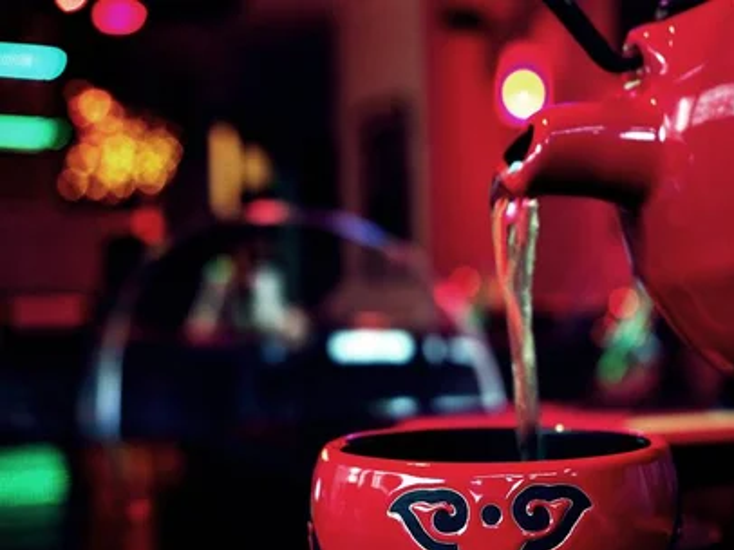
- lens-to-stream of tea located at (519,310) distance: 35.2 cm.
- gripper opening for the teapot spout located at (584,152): 2.1 cm.
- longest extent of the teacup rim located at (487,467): 7.2 cm.
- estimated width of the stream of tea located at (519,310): 0.6 cm.
